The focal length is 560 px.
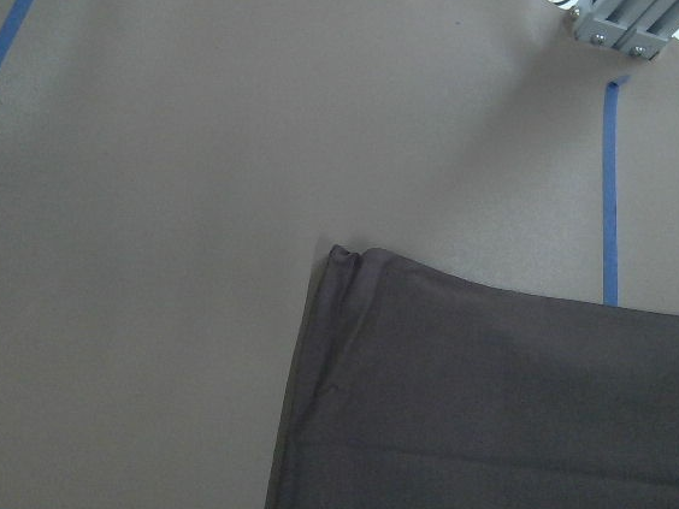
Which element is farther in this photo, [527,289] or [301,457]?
[527,289]

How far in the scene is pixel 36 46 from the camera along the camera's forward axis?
343 mm

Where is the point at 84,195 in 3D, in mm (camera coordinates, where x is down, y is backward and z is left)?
(-33, -317, 143)

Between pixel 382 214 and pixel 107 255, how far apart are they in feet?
0.52

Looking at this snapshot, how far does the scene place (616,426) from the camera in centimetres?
32.4

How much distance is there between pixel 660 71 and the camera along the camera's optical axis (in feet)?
1.40

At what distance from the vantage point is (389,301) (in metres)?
0.33

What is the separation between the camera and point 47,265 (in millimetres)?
301

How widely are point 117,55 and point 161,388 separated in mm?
207

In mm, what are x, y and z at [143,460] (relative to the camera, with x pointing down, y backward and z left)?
(102, -278, 96)

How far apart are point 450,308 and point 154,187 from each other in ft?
0.61

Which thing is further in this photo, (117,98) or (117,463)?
(117,98)

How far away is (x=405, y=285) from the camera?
331 millimetres

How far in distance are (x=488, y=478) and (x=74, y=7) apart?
1.235 feet

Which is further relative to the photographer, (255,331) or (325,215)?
(325,215)

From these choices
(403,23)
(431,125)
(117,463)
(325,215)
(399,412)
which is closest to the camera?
(117,463)

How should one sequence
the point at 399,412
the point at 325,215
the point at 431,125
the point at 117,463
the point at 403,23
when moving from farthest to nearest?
the point at 403,23
the point at 431,125
the point at 325,215
the point at 399,412
the point at 117,463

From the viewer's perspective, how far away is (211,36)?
367 millimetres

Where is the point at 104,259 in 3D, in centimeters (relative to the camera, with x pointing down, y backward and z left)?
(0.3, -30.7, 12.8)

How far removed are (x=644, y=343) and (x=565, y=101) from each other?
176mm

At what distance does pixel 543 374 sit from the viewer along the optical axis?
1.073ft

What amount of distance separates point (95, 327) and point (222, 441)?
0.09m

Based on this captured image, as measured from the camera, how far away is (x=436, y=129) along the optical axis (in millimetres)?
374
